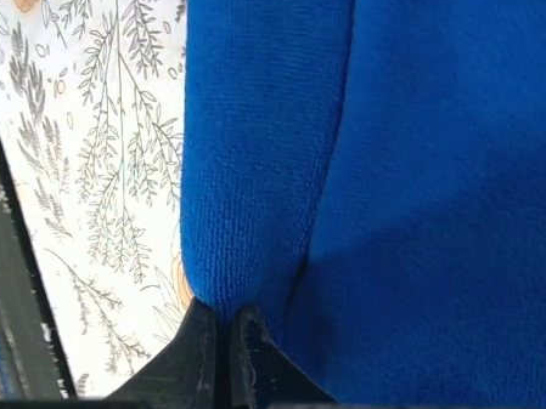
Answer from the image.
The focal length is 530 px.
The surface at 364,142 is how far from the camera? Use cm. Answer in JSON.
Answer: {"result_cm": 14.4}
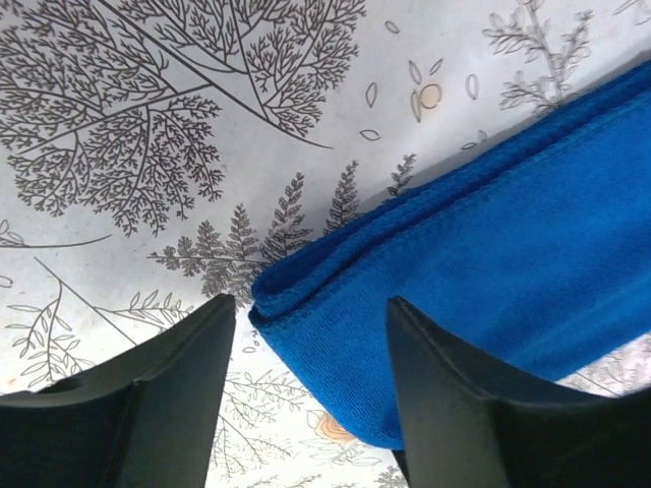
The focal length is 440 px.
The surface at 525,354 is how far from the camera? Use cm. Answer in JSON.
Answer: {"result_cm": 20.0}
